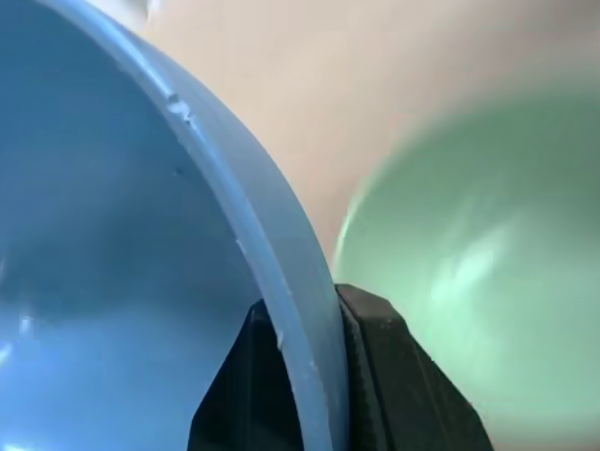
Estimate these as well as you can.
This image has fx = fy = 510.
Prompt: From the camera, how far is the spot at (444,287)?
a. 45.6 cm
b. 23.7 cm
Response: b. 23.7 cm

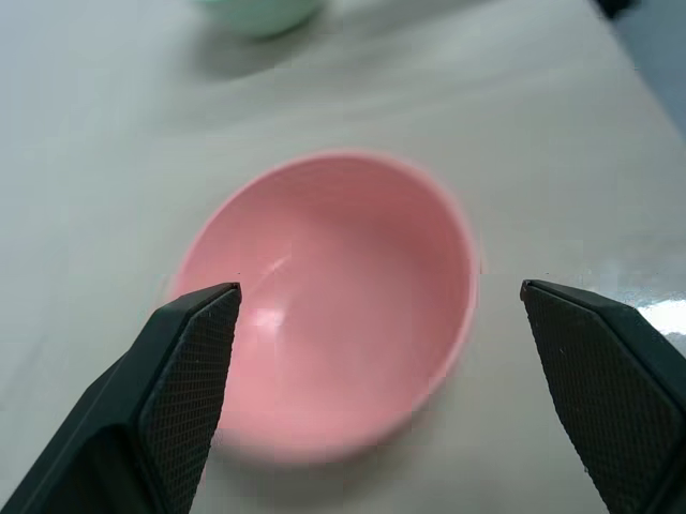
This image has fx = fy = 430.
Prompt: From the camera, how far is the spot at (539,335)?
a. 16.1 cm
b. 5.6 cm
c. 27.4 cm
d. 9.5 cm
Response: d. 9.5 cm

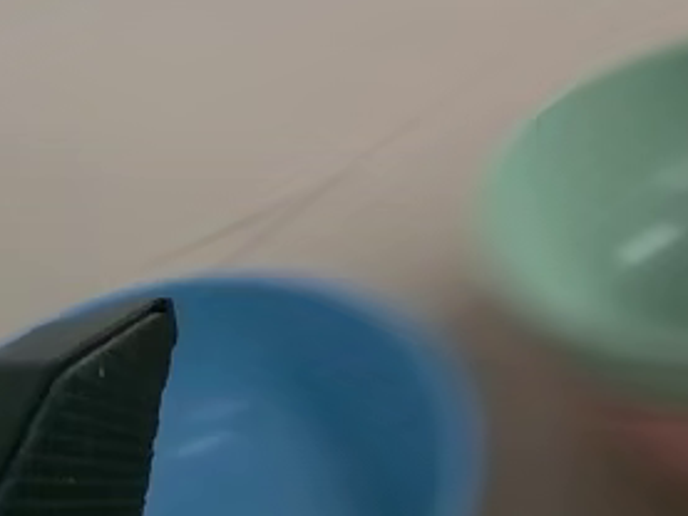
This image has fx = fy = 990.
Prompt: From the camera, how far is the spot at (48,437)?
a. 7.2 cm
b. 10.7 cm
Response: a. 7.2 cm

